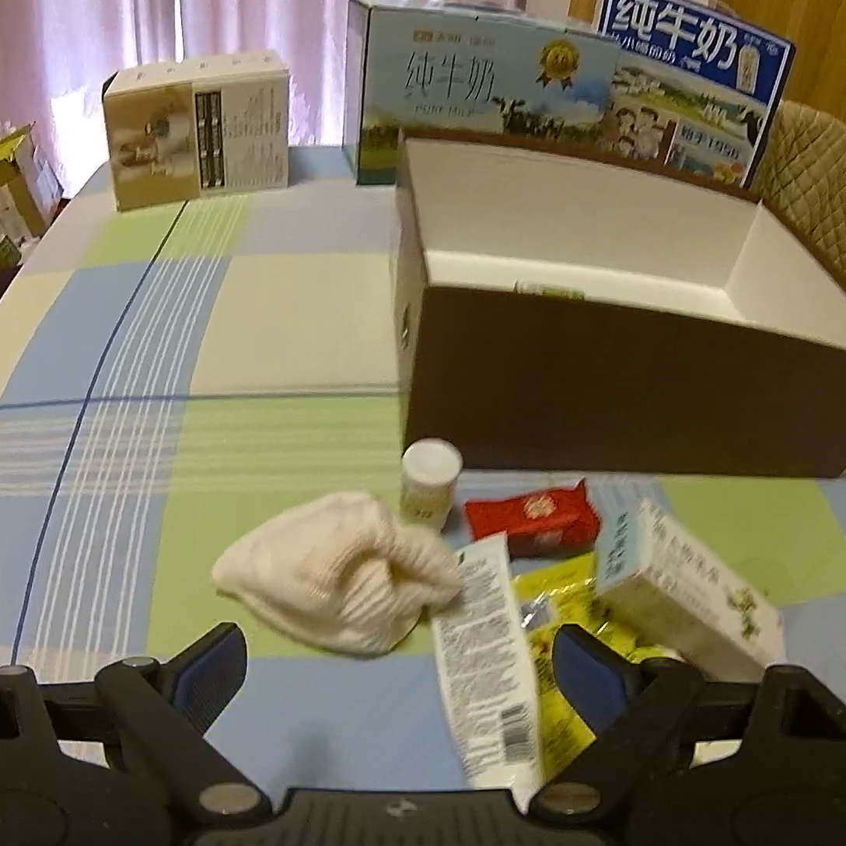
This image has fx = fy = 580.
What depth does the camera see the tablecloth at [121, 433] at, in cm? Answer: Maybe 32.6 cm.
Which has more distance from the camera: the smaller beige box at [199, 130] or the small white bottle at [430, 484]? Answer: The smaller beige box sits farther back.
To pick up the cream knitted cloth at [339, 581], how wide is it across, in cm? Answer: Best guess: 8.5 cm.
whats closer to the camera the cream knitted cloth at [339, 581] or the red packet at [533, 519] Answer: The cream knitted cloth is the nearer one.
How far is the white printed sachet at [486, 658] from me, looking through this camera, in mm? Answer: Roughly 243 mm from the viewpoint.
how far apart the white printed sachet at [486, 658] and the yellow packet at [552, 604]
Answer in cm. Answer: Around 3.9 cm, point to point.
